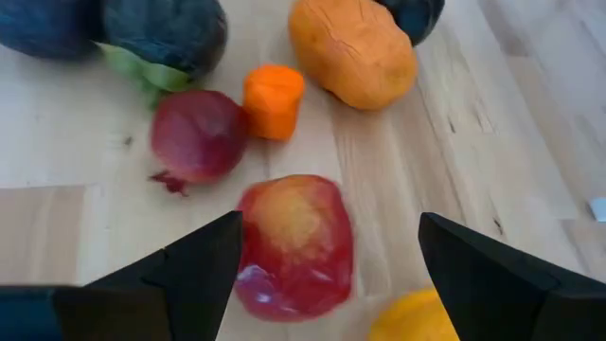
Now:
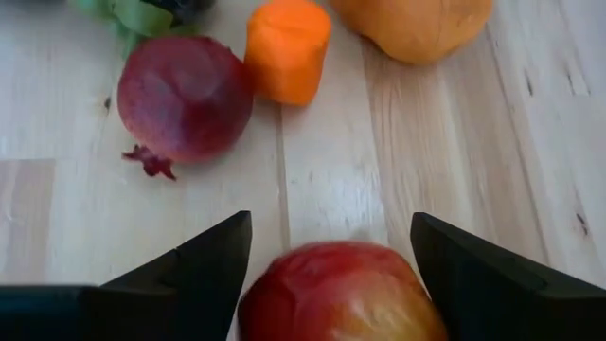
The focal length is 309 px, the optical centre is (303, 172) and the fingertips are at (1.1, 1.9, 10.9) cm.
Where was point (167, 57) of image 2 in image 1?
[190, 104]
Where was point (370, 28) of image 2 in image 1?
[333, 86]
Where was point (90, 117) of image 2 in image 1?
[114, 152]
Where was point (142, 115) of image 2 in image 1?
[172, 145]
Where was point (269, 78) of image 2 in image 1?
[261, 120]
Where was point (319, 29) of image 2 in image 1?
[296, 86]
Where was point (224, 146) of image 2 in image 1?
[226, 171]
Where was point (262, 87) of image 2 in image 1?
[256, 127]
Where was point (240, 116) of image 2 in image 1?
[240, 147]
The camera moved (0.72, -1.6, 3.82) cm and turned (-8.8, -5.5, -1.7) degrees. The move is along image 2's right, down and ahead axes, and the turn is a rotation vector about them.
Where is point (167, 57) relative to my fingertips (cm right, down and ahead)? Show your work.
Match in image 1: (190, 104)
Lens distortion: small
With the camera's turn undone = (190, 104) rotated by (8.8, 5.5, 1.7) degrees = (221, 52)
Parallax in x = 221 − 167 = 54 px
Pixels from centre = 221 − 303 = -82 px
Depth = (focal length × move right − pixels from centre × move ahead) / parallax = (309 × 0.72 − (-82) × 3.82) / 54 = (222.48 − (-313.24)) / 54 = 535.72 / 54 = 9.9 cm
Right of the camera = (x − centre x) × depth / focal length = (167 − 303) × 9.9 / 309 = -4.4 cm
Down from the camera = (y − centre y) × depth / focal length = (57 − 172) × 9.9 / 309 = -3.7 cm
Offset = (right, down, depth) − fingertips = (-4.4, -3.7, 9.9) − (1.1, 1.9, 10.9) = (-5.5, -5.6, -1.0) cm
If I closed now, would that point be between the fingertips? no
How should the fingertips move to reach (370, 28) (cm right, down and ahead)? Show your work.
Match in image 1: (333, 86)
Lens distortion: small
With the camera's turn undone = (333, 86) rotated by (8.8, 5.5, 1.7) degrees = (369, 32)
Parallax in y = 32 − 28 = 4 px, too small to triangulate
Depth ≈ 14.3 cm
Right of the camera = (x − centre x) × depth / focal length = (370 − 303) × 14.3 / 309 = 3.1 cm
Down from the camera = (y − centre y) × depth / focal length = (28 − 172) × 14.3 / 309 = -6.7 cm
Offset = (right, down, depth) − fingertips = (3.1, -6.7, 14.3) − (1.1, 1.9, 10.9) = (2.0, -8.6, 3.4) cm
If I closed now, would that point be between the fingertips? no
